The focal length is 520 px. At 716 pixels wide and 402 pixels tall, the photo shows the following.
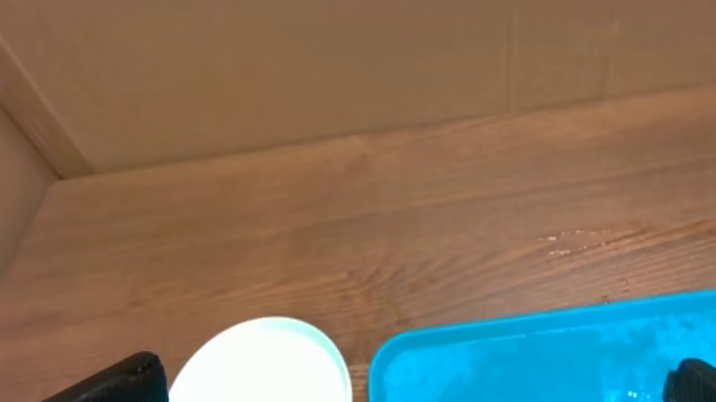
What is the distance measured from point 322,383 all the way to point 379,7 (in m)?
0.464

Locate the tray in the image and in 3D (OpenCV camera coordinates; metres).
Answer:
(544, 386), at (0.184, 0.184, 0.491)

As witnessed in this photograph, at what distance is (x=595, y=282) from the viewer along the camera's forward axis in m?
0.558

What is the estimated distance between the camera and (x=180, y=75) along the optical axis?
0.749m

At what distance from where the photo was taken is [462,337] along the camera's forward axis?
1.768 feet

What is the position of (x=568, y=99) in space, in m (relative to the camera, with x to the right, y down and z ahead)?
(0.326, -0.158, 0.766)

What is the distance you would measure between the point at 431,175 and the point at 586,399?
1.163ft

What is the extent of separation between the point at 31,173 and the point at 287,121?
40.2cm

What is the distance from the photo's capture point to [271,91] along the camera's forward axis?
76.5cm

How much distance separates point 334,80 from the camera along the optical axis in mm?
749

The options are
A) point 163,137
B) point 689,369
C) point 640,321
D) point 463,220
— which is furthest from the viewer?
point 163,137

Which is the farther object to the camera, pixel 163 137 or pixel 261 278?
pixel 163 137

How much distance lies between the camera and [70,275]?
72.5cm

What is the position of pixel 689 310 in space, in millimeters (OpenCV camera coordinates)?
(350, 116, 506)

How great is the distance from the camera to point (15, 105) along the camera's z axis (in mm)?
795

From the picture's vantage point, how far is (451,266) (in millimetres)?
613

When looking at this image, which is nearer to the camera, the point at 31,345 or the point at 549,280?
the point at 549,280

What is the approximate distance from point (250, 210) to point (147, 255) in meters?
0.145
